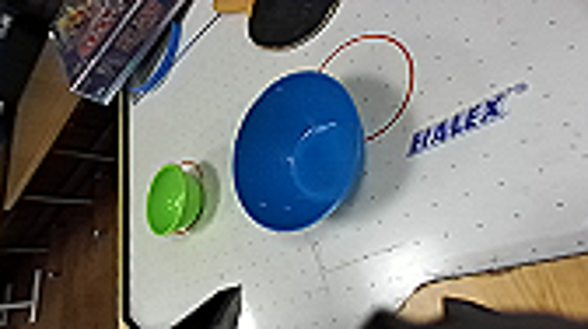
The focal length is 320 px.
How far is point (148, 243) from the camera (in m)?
0.57
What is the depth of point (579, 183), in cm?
20.7
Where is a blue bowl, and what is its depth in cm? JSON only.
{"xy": [295, 152], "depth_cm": 37.6}
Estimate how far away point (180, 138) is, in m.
0.57
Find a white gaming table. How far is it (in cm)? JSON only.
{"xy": [495, 197], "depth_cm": 23.9}
